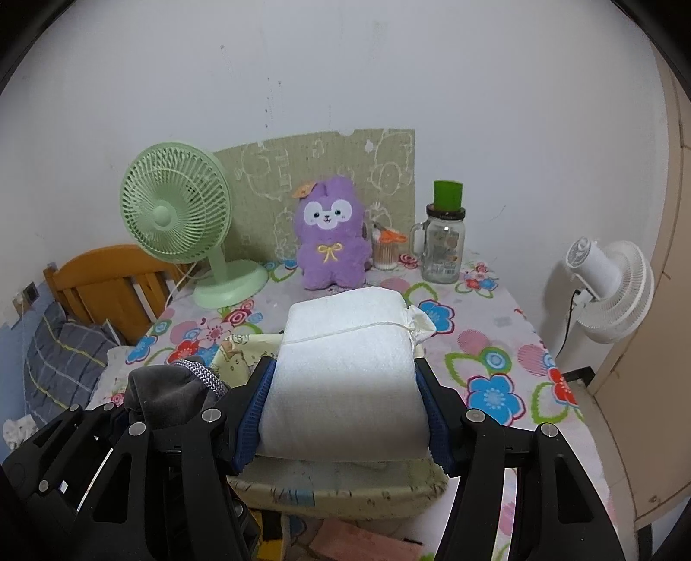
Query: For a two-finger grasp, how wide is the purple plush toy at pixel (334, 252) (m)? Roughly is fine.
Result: It's about 0.12 meters across.
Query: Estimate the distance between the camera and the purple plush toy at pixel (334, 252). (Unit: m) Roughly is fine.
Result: Roughly 0.46 meters.
